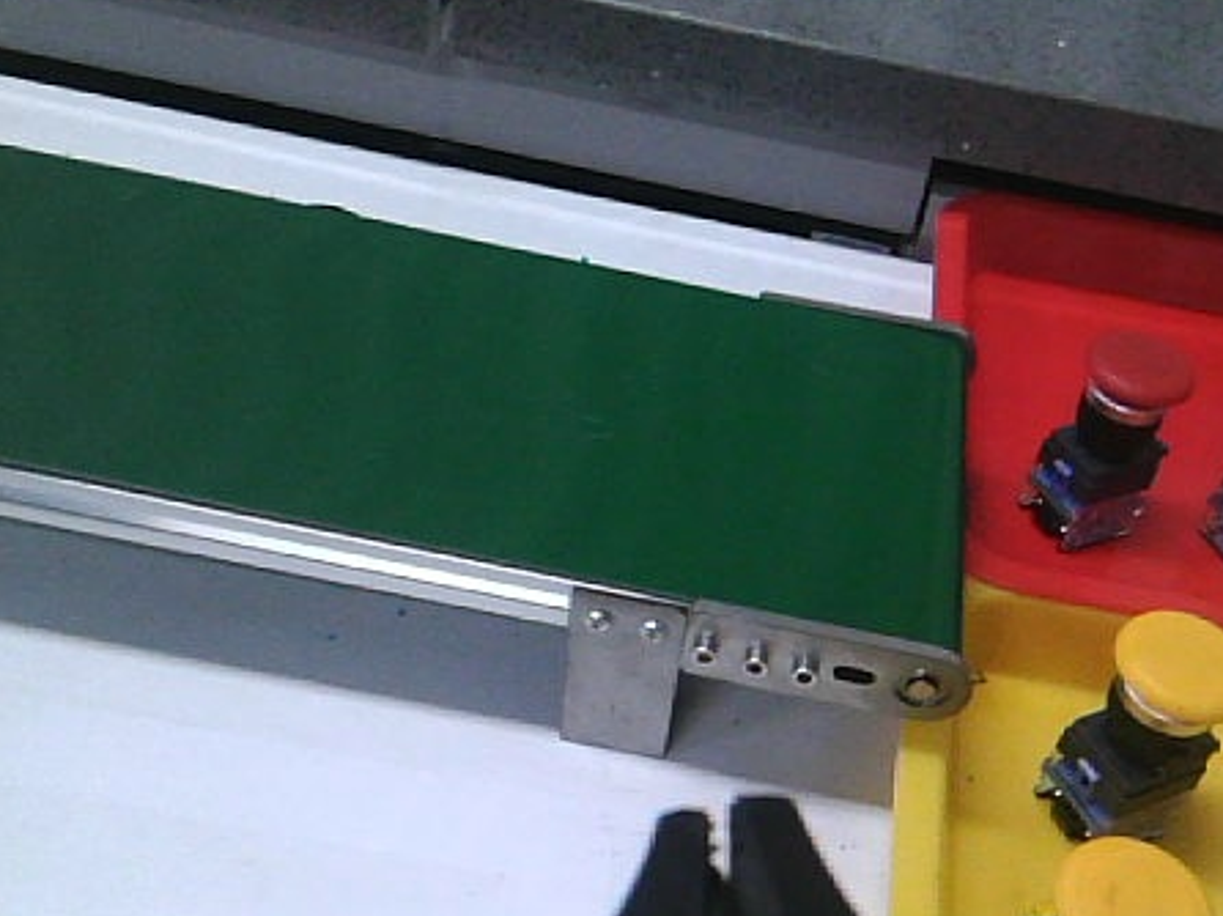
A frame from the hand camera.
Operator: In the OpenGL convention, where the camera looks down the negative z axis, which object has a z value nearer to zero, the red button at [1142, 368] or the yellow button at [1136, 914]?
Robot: the yellow button
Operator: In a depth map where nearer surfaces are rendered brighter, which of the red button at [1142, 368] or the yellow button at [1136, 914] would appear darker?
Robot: the red button
